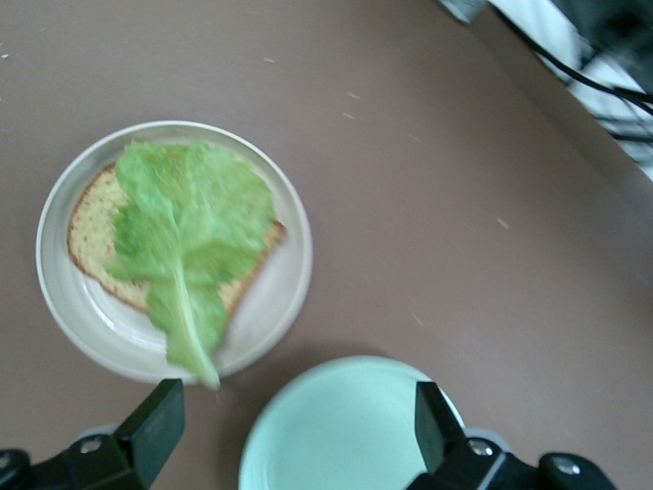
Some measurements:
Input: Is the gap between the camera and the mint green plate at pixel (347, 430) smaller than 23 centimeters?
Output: no
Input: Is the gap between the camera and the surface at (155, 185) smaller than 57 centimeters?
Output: yes
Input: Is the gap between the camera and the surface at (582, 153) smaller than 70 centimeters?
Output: yes
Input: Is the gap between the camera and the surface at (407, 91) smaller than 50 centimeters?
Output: yes
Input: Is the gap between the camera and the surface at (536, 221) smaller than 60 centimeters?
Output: yes
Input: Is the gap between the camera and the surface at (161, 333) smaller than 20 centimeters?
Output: no
